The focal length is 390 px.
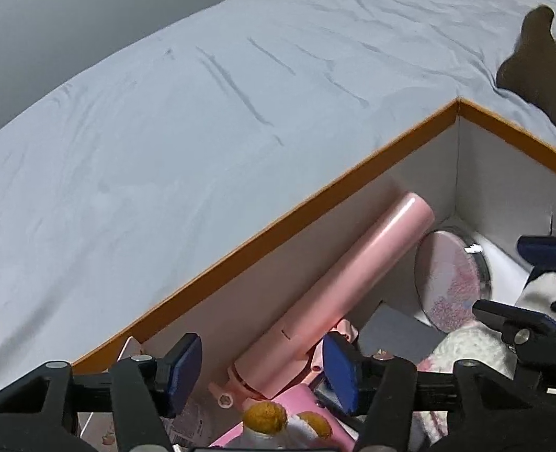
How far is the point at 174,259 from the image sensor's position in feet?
1.182

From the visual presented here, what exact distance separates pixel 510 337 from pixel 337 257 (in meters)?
0.118

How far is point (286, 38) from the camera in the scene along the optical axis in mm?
680

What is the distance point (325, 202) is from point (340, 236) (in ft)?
0.093

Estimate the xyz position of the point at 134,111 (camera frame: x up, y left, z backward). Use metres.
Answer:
(0.209, 0.256, -0.648)

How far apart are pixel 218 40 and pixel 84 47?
1177mm

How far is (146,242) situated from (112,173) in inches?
7.12

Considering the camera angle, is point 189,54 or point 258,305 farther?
point 189,54

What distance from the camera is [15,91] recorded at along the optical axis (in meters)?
1.505

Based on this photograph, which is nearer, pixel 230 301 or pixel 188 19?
pixel 230 301

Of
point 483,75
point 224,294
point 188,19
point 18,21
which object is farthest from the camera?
point 18,21

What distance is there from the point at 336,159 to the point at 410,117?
10.6 centimetres

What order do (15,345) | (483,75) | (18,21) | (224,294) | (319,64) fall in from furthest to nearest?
1. (18,21)
2. (319,64)
3. (483,75)
4. (15,345)
5. (224,294)

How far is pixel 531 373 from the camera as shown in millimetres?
111

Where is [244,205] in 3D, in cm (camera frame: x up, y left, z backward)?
(2.0, 3.3, -38.4)

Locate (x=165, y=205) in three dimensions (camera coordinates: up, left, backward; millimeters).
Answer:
(24, 125, -422)

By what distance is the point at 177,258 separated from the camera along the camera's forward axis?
36.1 cm

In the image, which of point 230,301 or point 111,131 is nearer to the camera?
point 230,301

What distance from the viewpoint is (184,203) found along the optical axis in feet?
1.358

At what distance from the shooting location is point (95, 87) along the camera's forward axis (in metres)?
0.850

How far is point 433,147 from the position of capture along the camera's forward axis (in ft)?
0.788

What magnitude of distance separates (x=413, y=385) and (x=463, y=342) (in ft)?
0.324

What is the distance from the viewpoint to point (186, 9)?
5.428 feet
